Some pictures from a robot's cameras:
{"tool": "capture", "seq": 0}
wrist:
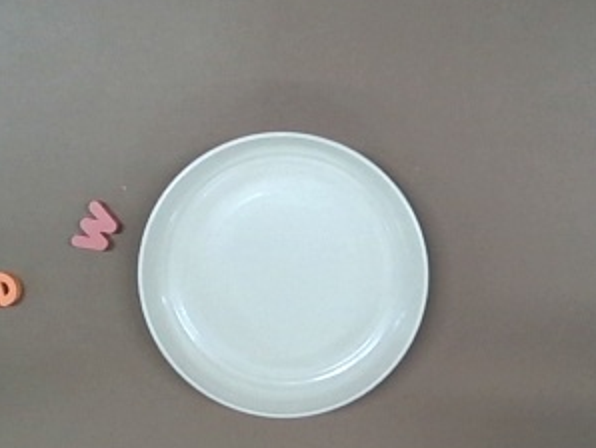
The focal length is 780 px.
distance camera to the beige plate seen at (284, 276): 21.7 inches.
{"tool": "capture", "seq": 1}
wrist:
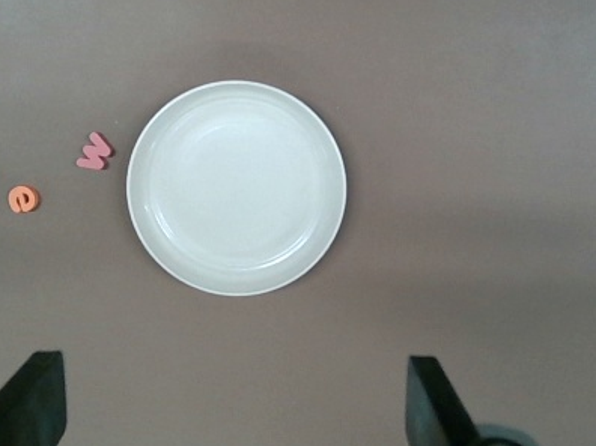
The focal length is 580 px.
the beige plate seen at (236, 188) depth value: 21.5 inches.
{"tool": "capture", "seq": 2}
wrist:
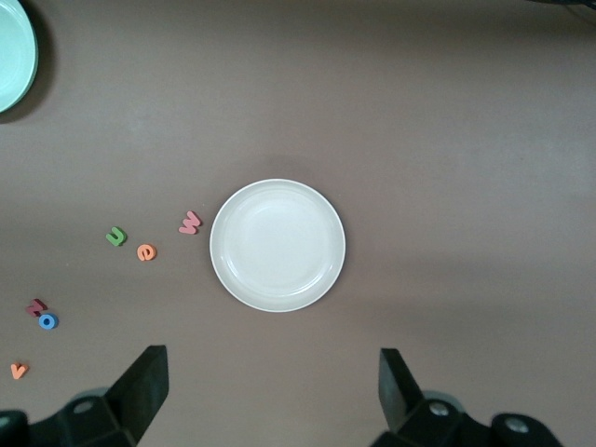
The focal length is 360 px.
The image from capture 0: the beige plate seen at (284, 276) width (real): 7.9 inches.
